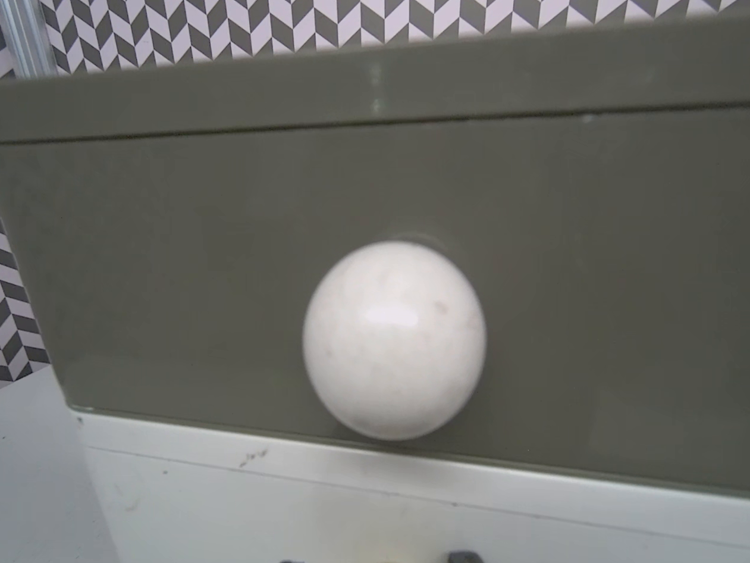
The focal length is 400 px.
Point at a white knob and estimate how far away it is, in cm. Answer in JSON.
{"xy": [395, 319], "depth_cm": 5.8}
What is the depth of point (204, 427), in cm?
9.6
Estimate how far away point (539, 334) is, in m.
0.073
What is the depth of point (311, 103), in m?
0.068
